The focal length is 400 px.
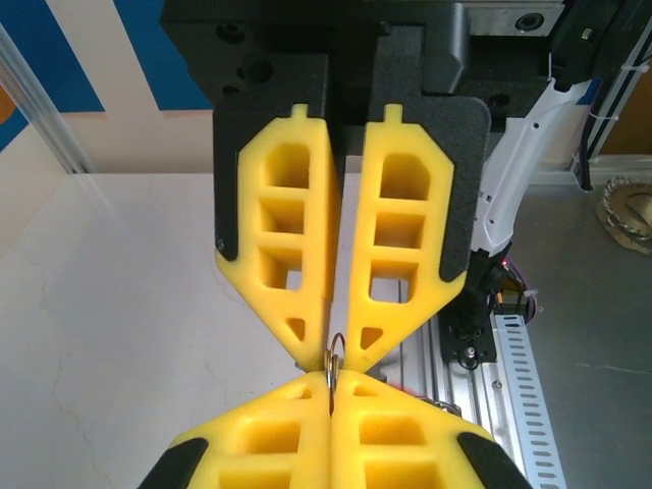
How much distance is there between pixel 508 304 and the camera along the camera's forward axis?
1.892 feet

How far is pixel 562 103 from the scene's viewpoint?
350 millimetres

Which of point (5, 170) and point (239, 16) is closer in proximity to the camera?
point (239, 16)

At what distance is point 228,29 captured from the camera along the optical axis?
3.72 inches

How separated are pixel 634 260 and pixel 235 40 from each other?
721 millimetres

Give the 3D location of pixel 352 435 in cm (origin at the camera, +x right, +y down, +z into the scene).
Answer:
(0.4, 3.1, 6.5)

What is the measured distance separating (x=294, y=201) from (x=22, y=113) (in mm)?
900

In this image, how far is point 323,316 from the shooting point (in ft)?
0.32

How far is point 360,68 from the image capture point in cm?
9.7

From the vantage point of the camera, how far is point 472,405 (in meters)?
0.49

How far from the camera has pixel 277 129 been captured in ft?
0.30

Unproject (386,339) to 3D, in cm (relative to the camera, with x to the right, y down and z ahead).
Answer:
(1.4, 2.2, 9.4)

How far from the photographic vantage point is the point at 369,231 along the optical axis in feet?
0.29

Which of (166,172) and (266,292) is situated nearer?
(266,292)

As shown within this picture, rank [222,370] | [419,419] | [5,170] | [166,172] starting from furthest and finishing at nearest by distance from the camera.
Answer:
[166,172]
[5,170]
[222,370]
[419,419]

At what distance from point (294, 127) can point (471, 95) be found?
5.4 cm

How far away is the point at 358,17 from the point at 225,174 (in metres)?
0.05
